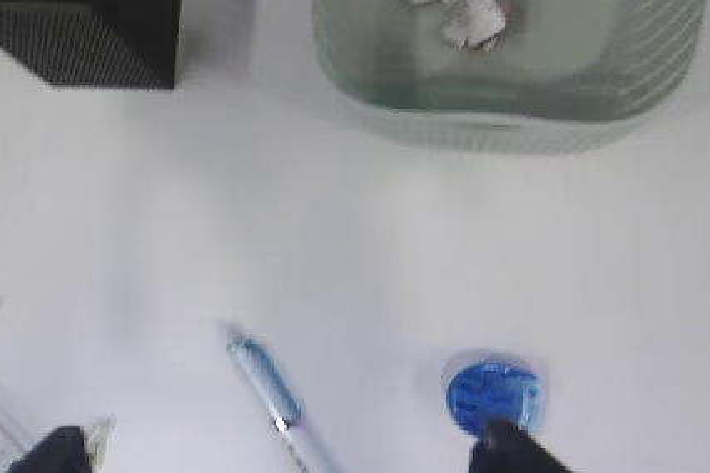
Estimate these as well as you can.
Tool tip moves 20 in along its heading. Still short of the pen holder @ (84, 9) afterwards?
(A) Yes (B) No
(B) No
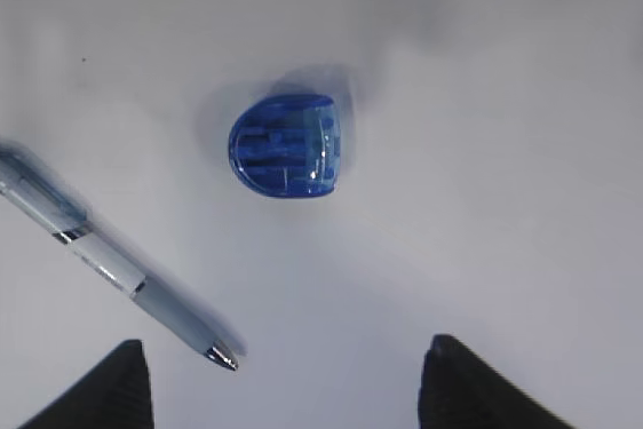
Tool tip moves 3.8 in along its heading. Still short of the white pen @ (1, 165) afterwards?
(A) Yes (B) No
(A) Yes
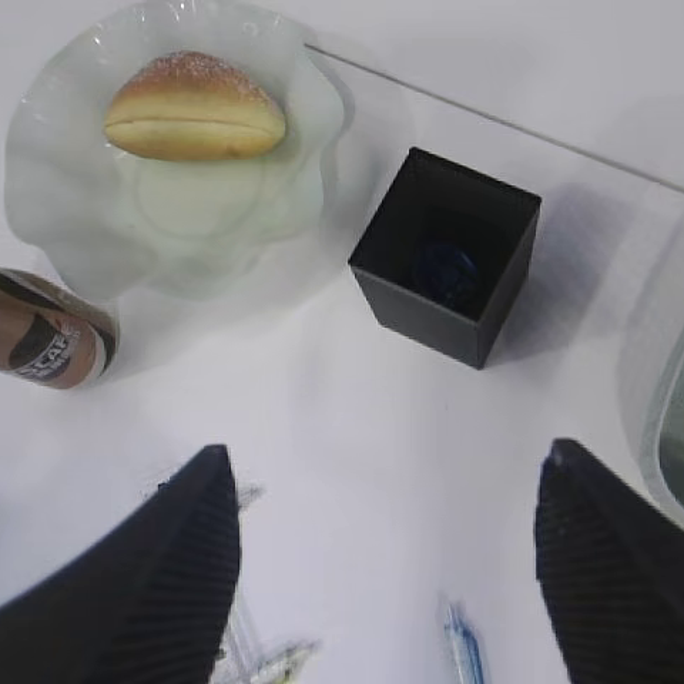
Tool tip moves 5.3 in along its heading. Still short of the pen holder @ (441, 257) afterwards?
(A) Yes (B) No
(A) Yes
